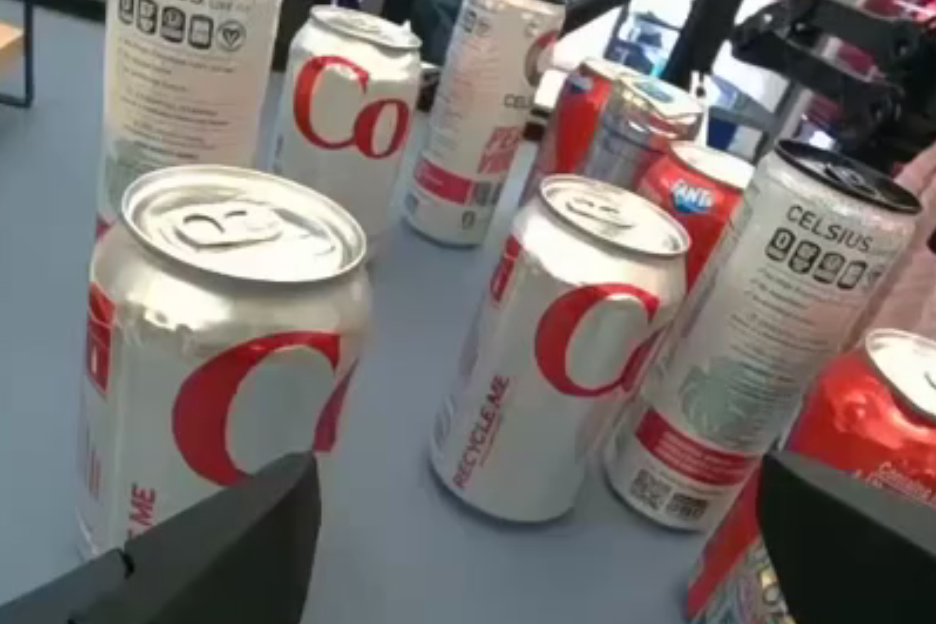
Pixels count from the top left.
1. How far in front of the end effector tip, along its axis, is the red can seen at column 918, row 421?
The remaining forward travel before the fingers are even with the red can seen at column 918, row 421 is 93 mm.
2. lateral/vertical alignment correction for the silver can seen at column 815, row 242
The sideways and vertical offset from the gripper's axis to the silver can seen at column 815, row 242 is 105 mm right and 4 mm up.
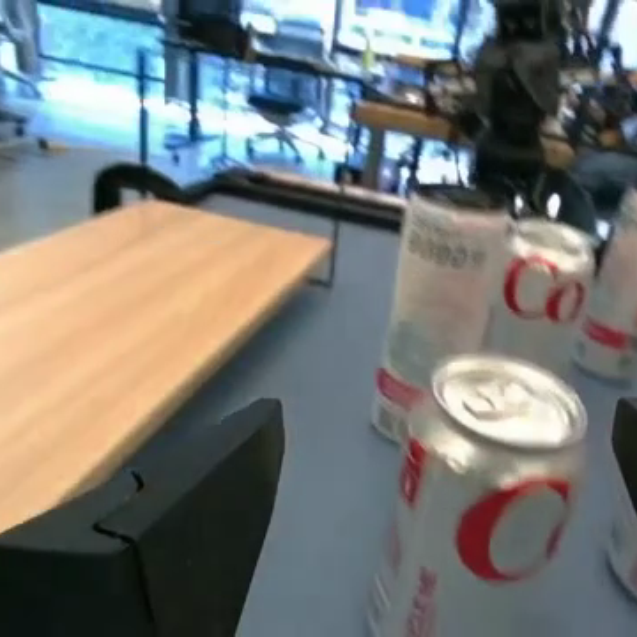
3. How far in front of the end effector tip, along its axis, is the silver can seen at column 545, row 276?
The remaining forward travel before the fingers are even with the silver can seen at column 545, row 276 is 282 mm.
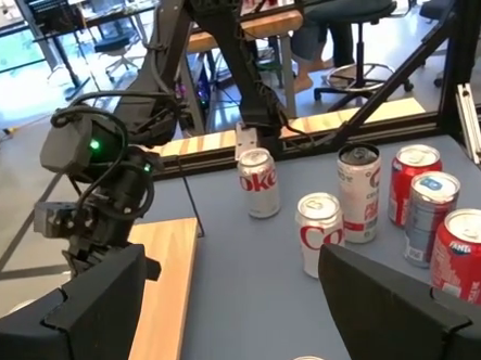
4. How far in front of the end effector tip, along its axis, is the silver can seen at column 318, row 216?
The remaining forward travel before the fingers are even with the silver can seen at column 318, row 216 is 342 mm.
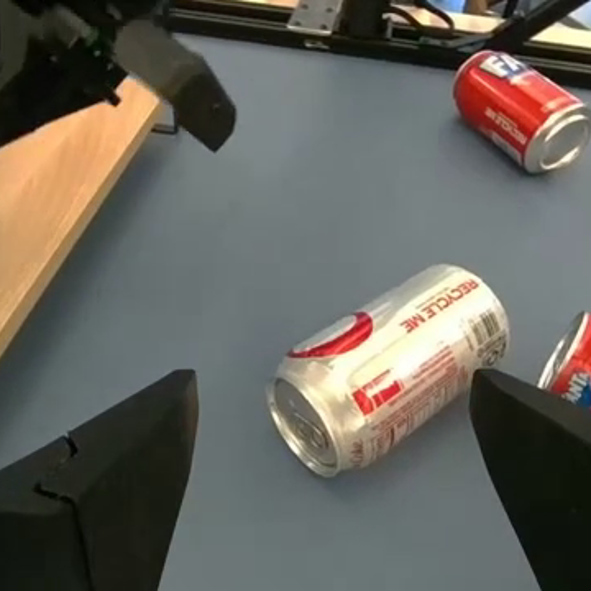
5. How far in front of the end effector tip, along its axis, is the silver canned beverage seen at column 376, row 371?
The remaining forward travel before the fingers are even with the silver canned beverage seen at column 376, row 371 is 112 mm.
